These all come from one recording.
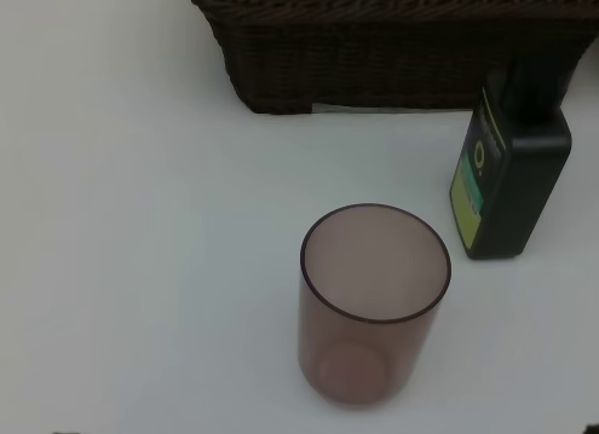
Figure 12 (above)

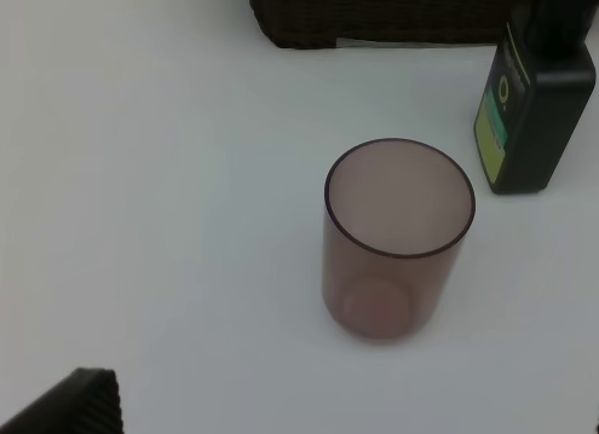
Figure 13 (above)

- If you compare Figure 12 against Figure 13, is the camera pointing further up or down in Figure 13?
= down
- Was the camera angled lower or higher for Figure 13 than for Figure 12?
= lower
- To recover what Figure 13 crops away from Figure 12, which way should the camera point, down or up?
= up
